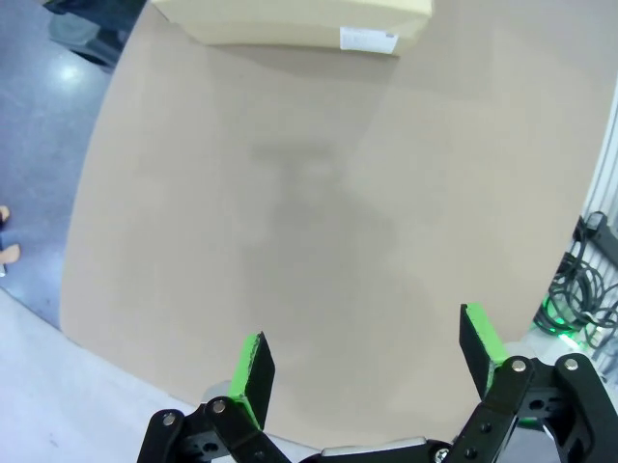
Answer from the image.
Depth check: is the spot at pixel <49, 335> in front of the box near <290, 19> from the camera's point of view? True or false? false
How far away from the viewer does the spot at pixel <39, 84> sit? It's about 1.191 metres away.
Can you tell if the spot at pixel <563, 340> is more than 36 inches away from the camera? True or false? false
